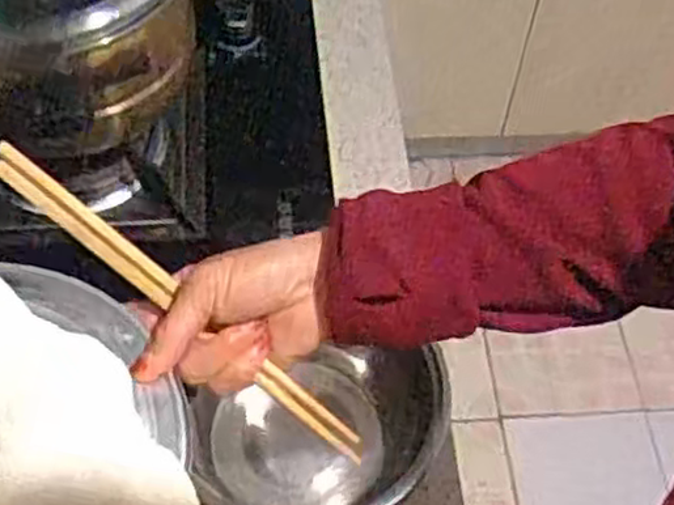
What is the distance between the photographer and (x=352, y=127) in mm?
854

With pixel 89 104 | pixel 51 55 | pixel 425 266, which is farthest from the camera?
pixel 89 104

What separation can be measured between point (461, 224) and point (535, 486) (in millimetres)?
1322

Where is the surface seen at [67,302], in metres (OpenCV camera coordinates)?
(-0.140, 0.026, 0.478)

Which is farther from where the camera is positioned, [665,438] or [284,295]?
[665,438]

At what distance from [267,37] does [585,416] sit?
1.010 metres

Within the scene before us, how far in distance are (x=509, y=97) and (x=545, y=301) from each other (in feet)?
4.488

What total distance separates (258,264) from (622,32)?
4.576 ft

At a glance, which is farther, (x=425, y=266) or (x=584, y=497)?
(x=584, y=497)

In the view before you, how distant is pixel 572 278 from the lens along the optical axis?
0.442m

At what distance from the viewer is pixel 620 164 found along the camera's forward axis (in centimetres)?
43.7

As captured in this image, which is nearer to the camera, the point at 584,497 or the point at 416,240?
the point at 416,240

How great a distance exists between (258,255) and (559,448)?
52.28 inches

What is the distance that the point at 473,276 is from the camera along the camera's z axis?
0.440 metres

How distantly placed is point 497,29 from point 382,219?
1.261m

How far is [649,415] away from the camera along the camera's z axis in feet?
5.388

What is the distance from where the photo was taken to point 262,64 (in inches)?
38.01

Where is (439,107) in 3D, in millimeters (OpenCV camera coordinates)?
(196, -277, 1761)

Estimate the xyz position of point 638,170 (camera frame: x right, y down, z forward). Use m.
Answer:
(0.141, -0.038, 0.431)

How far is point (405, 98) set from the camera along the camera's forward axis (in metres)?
1.746

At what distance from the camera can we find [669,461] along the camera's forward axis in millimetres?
1633

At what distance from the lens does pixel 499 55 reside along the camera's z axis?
167.5 cm

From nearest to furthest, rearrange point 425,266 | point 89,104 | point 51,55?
point 425,266
point 51,55
point 89,104
